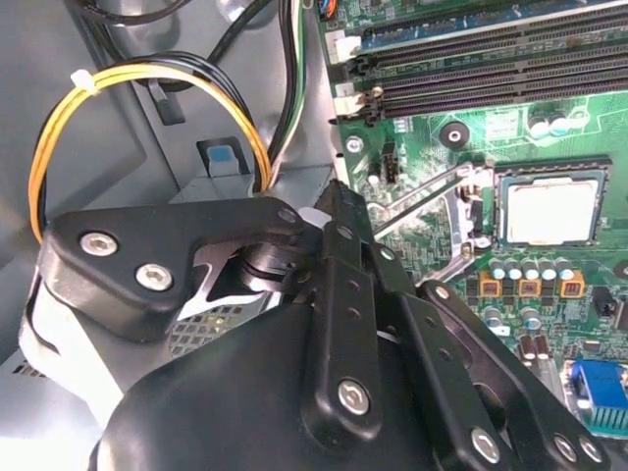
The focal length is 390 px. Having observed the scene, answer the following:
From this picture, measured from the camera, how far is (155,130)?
8.48 inches

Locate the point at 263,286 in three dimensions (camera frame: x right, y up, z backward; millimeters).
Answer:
(-14, -16, -113)

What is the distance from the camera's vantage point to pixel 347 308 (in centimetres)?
8.6

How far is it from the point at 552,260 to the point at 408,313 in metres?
0.13

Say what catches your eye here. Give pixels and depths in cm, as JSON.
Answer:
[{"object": "socket", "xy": [496, 211], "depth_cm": 17.7}, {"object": "cpu", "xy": [549, 213], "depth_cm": 16.7}]

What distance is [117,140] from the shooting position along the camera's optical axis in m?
0.19

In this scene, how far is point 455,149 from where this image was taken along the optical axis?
16.8 cm

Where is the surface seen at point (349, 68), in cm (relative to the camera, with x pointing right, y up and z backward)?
(1.4, 6.1, -14.4)

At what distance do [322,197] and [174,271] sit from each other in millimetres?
88

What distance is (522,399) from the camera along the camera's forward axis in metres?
0.09

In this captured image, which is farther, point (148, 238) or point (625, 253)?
point (625, 253)

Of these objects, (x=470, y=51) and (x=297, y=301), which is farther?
(x=470, y=51)

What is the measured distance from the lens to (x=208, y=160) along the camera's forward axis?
21.8cm

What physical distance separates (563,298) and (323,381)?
0.19 m

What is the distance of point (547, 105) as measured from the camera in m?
0.15

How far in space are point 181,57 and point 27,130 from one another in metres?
0.07

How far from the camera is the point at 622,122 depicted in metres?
0.14

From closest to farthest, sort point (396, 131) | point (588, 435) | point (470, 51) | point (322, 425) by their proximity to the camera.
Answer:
point (322, 425) < point (588, 435) < point (470, 51) < point (396, 131)
